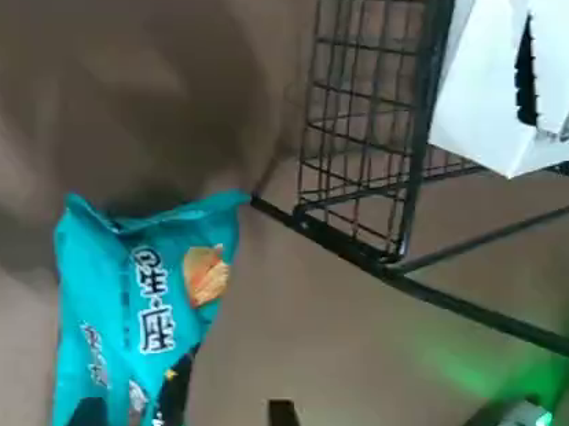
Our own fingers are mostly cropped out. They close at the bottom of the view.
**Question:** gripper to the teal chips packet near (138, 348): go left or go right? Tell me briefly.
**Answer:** Left!

